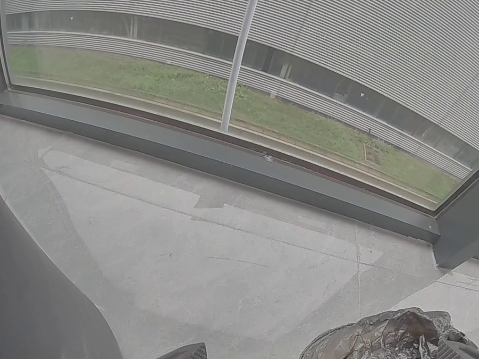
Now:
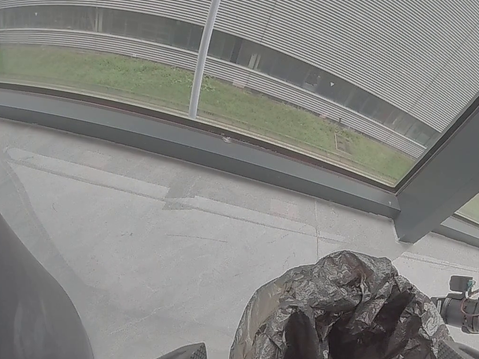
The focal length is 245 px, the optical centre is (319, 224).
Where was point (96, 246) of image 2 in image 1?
[133, 265]
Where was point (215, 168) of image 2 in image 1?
[256, 187]
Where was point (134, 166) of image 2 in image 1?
[173, 182]
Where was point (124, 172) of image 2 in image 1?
[163, 188]
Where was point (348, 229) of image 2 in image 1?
[387, 254]
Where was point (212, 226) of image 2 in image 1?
[253, 249]
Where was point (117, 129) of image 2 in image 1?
[155, 143]
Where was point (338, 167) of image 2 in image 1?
[379, 188]
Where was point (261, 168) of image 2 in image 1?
[303, 189]
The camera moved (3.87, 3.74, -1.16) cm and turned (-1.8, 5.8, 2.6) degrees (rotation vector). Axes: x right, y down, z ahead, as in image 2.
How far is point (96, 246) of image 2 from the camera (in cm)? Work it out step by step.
Match in image 1: (133, 265)
Lens distortion: too large to triangulate
Estimated depth ≈ 33.6 cm
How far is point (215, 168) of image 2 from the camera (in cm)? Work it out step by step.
Match in image 1: (256, 187)
Lens distortion: too large to triangulate
Estimated depth ≈ 55.0 cm
